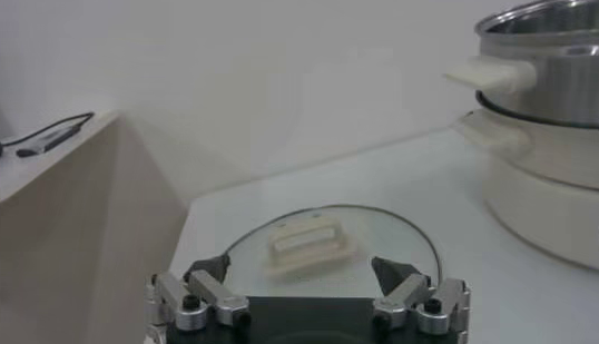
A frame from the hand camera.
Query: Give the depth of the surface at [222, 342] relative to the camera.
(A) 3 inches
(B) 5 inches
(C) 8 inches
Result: (B)
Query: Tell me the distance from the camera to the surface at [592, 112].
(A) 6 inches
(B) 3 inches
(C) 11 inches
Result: (C)
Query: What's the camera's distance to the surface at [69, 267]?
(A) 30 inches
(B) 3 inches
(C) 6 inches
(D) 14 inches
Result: (A)
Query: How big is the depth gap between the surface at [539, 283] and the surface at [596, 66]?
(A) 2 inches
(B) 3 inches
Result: (B)
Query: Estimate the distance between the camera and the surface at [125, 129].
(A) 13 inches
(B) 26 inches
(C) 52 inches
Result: (B)
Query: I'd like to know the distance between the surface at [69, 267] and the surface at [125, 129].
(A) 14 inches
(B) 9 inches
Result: (A)
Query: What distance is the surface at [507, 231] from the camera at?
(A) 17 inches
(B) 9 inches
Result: (A)
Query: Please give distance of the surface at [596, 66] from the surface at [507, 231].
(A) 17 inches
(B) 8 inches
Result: (B)
